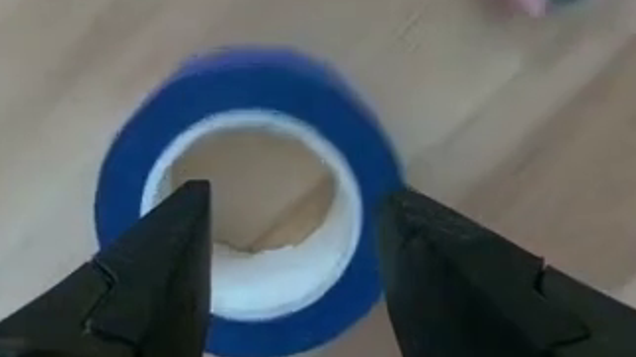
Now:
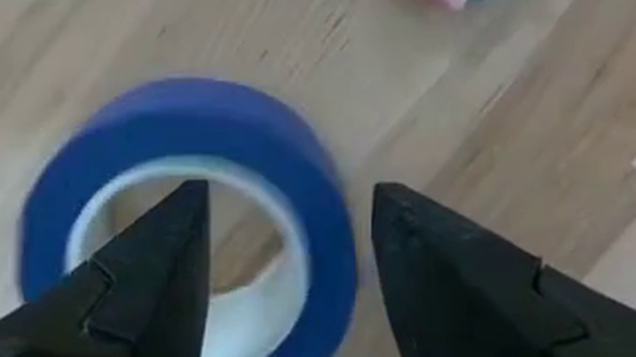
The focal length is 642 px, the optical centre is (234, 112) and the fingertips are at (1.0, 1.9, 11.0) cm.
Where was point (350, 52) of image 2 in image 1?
[427, 46]
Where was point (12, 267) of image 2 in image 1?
[92, 210]
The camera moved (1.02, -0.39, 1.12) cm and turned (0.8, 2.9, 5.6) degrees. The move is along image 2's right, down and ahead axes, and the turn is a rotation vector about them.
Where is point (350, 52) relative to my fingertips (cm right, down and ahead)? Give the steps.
In image 1: (427, 46)
Lens distortion: small
Corrected for the turn = (427, 46) rotated by (-0.8, -2.9, -5.6) degrees = (385, 39)
Shift in x = 385 - 350 = 35 px
Pixels from centre = 385 - 234 = 151 px
Depth = (focal length * move right - pixels from centre * move ahead) / shift = (642 * 1.02 - 151 * 1.12) / 35 = (654.84 - 169.12) / 35 = 485.72 / 35 = 13.9 cm
Right of the camera = (x - centre x) * depth / focal length = (350 - 234) * 13.9 / 642 = 2.5 cm
Down from the camera = (y - centre y) * depth / focal length = (52 - 112) * 13.9 / 642 = -1.3 cm
Offset = (right, down, depth) - fingertips = (2.5, -1.3, 13.9) - (1.0, 1.9, 11.0) = (1.5, -3.2, 2.9) cm
Between the fingers? no
